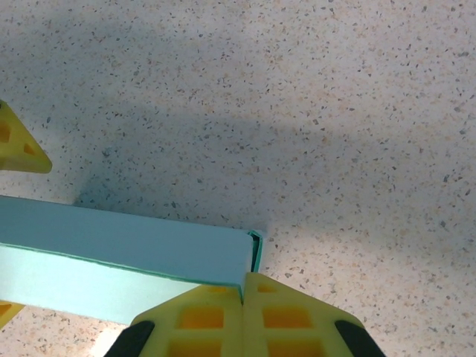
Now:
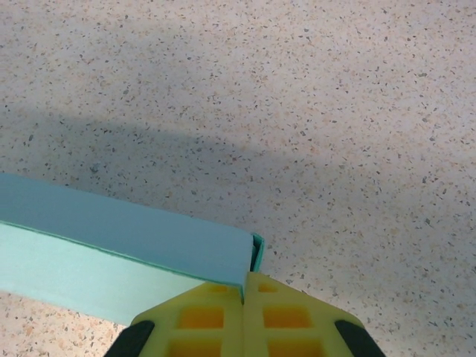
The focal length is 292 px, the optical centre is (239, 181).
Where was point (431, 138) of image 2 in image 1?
[462, 131]
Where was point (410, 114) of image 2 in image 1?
[440, 102]
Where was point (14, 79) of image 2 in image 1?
[32, 58]
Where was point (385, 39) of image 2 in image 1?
[424, 9]
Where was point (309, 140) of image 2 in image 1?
[322, 129]
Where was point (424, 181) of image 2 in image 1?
[445, 180]
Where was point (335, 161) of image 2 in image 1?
[347, 153]
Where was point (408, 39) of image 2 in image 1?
[452, 9]
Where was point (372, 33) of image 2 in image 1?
[409, 3]
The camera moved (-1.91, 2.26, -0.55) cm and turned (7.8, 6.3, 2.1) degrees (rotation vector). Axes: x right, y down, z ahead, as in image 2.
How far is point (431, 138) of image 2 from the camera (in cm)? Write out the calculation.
Same point in image 1: (462, 131)
Lens distortion: small
With the camera's turn undone = (462, 131) rotated by (-7.8, -6.3, -2.1) degrees = (411, 167)
Disparity in y = 167 − 138 = 29 px
Pixels from centre = 167 − 181 = -14 px
Depth = (focal length × move down − pixels from centre × move ahead) / disparity = (292 × 2.26 − (-14) × (-0.55)) / 29 = (659.92 − 7.7) / 29 = 652.22 / 29 = 22.5 cm
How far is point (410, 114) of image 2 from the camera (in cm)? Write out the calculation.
Same point in image 1: (440, 102)
Lens distortion: small
With the camera's turn undone = (440, 102) rotated by (-7.8, -6.3, -2.1) degrees = (389, 141)
Disparity in y = 141 − 114 = 27 px
Pixels from centre = 141 − 181 = -40 px
Depth = (focal length × move down − pixels from centre × move ahead) / disparity = (292 × 2.26 − (-40) × (-0.55)) / 27 = (659.92 − 22) / 27 = 637.92 / 27 = 23.6 cm
